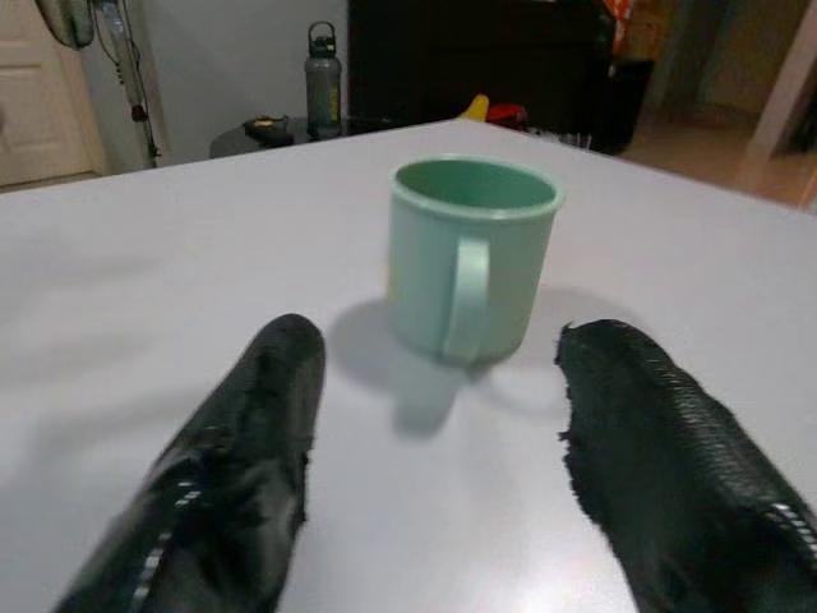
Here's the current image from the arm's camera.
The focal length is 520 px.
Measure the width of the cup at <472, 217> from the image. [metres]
I'd say 0.07 metres.
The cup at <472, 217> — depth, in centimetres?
About 20 centimetres.
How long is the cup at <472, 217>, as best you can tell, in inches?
Best guess, 4 inches.
